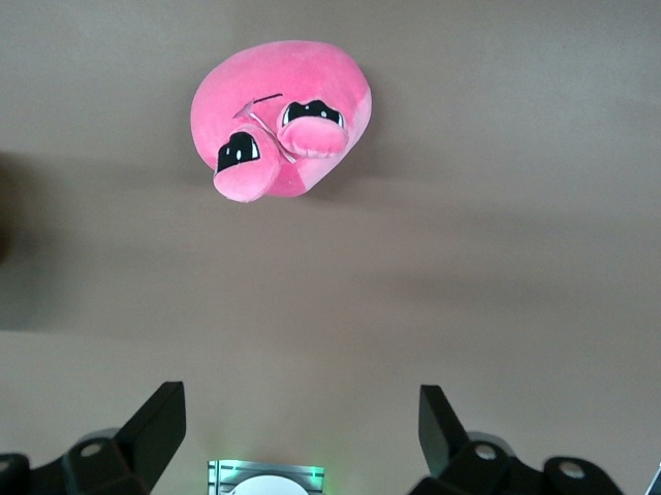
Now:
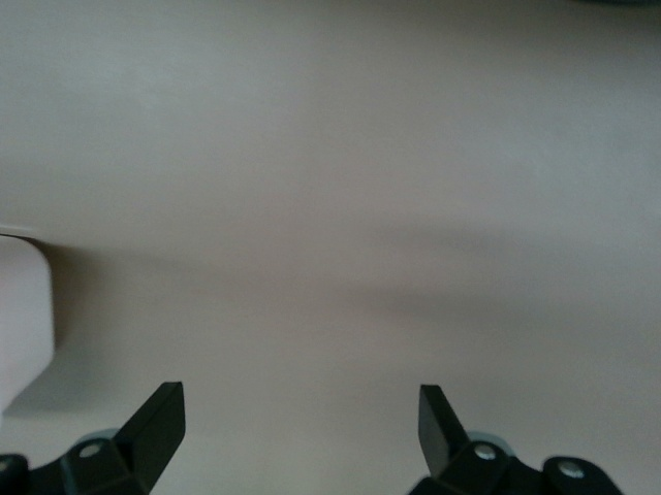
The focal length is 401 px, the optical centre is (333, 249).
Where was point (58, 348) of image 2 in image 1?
[4, 263]
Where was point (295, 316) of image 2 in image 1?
[242, 218]
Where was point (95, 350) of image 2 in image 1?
[42, 263]
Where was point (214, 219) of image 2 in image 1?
[146, 114]
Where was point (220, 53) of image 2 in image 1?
out of view
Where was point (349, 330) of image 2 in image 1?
[299, 231]
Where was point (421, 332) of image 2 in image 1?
[375, 231]
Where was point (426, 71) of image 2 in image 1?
out of view
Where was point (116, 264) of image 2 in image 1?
[50, 170]
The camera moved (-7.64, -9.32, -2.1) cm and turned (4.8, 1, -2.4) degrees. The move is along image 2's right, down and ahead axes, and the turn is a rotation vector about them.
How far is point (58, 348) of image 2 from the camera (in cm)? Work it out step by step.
Match in image 1: (4, 263)
Lens distortion: small
Corrected for the turn = (4, 263) rotated by (-4.8, -1, 2.4) degrees = (-11, 283)
Parallax in x = -11 - 58 = -69 px
Pixels from centre = -11 - 333 = -344 px
Depth = (focal length · move right - pixels from centre · move ahead) / parallax = (401 · (-7.64) - (-344) · (-2.1)) / (-69) = (-3063.64 - 722.4) / (-69) = -3786.04 / (-69) = 54.9 cm
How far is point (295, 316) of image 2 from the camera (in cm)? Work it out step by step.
Match in image 1: (242, 218)
Lens distortion: small
Corrected for the turn = (242, 218) rotated by (-4.8, -1, 2.4) degrees = (236, 248)
Parallax in y = 248 - 316 = -68 px
Pixels from centre = 248 - 249 = -1 px
Depth = (focal length · move down - pixels from centre · move ahead) / parallax = (401 · (-9.32) - (-1) · (-2.1)) / (-68) = (-3737.32 - 2.1) / (-68) = -3739.42 / (-68) = 55.0 cm
